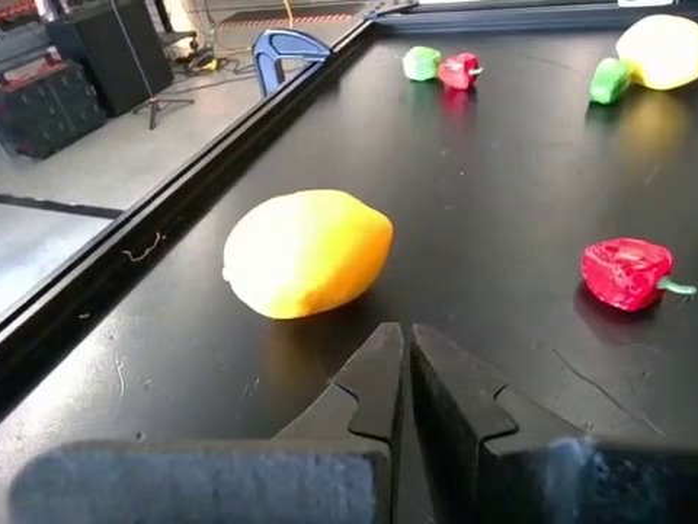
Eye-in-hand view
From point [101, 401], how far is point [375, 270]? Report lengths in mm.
139
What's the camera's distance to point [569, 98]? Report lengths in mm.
375
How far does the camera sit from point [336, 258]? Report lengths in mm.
208
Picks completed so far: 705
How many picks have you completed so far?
I have completed 705 picks so far.
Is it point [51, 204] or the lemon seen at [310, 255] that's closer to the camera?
lemon seen at [310, 255]
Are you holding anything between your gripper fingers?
No, nothing
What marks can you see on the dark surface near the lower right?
Thin scratches
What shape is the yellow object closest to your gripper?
It is a rounded oval with slightly tapered ends.
